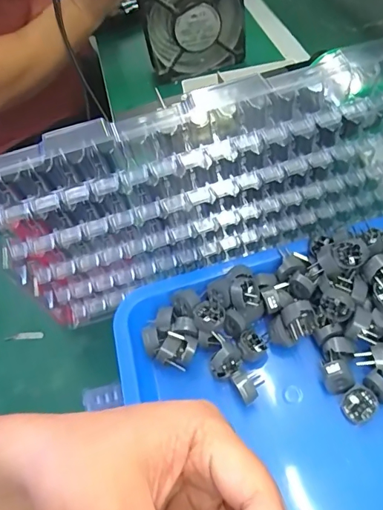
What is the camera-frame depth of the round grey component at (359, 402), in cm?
35.1
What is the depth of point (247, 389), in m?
0.349
